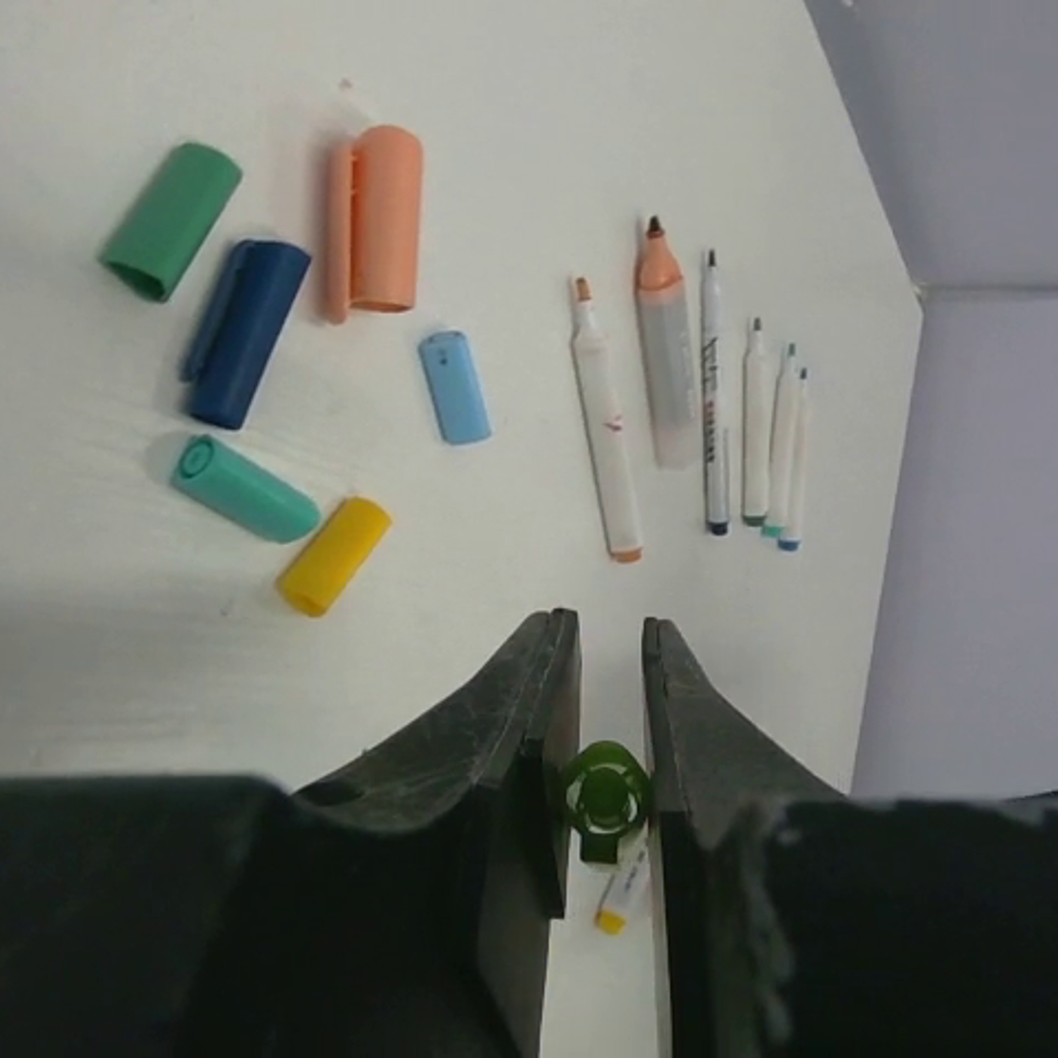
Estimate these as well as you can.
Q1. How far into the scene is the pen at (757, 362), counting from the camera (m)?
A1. 0.450 meters.

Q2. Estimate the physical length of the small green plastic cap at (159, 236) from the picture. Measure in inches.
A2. 1.2 inches.

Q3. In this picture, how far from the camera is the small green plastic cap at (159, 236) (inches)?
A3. 6.2 inches.

